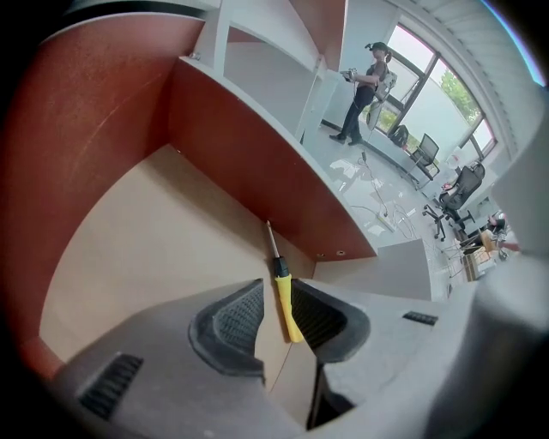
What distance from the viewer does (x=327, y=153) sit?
138.1 cm

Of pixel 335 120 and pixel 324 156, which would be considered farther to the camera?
pixel 335 120

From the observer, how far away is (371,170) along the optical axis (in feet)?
4.981

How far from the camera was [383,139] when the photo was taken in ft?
6.311

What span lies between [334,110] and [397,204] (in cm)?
194.8

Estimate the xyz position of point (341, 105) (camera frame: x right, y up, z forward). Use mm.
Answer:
(1145, 2016, 1720)

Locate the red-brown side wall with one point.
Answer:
(250, 163)

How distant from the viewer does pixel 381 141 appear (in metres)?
1.968

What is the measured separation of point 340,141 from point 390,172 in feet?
3.617

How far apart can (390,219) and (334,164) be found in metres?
0.794

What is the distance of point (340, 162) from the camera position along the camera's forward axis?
1.346m

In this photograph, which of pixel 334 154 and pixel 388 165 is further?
pixel 388 165

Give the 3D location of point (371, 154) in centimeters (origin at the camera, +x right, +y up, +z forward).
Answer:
(177.1, 118.6, 196.7)

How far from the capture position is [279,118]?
0.496 metres

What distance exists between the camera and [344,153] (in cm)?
154.4

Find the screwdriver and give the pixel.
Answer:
(287,311)

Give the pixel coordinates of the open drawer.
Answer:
(146, 249)

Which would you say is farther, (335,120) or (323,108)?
(335,120)

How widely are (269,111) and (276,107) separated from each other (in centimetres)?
3.6

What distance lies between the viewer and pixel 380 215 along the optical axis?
3.136 feet
